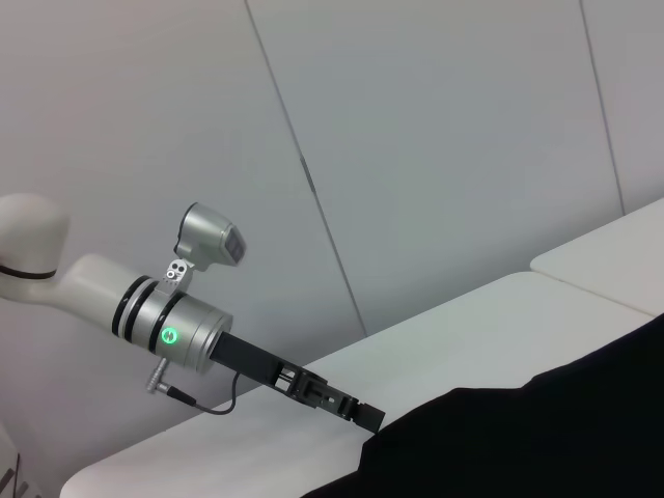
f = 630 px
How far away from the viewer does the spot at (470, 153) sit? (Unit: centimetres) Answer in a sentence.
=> Relative to the camera, the spot at (470, 153) sits at a depth of 79.5 cm.
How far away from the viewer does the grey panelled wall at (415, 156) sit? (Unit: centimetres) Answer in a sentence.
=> Relative to the camera, the grey panelled wall at (415, 156) sits at a depth of 78.1 cm.
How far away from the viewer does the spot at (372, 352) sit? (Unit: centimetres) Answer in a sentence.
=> Relative to the camera, the spot at (372, 352) sits at a depth of 71.8 cm.
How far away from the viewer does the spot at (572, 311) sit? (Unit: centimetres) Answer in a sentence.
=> Relative to the camera, the spot at (572, 311) sits at a depth of 65.1 cm.
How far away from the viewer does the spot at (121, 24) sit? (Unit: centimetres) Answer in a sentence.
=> Relative to the camera, the spot at (121, 24) sits at a depth of 66.9 cm.
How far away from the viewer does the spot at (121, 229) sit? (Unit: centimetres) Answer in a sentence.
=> Relative to the camera, the spot at (121, 229) sits at a depth of 72.8 cm.
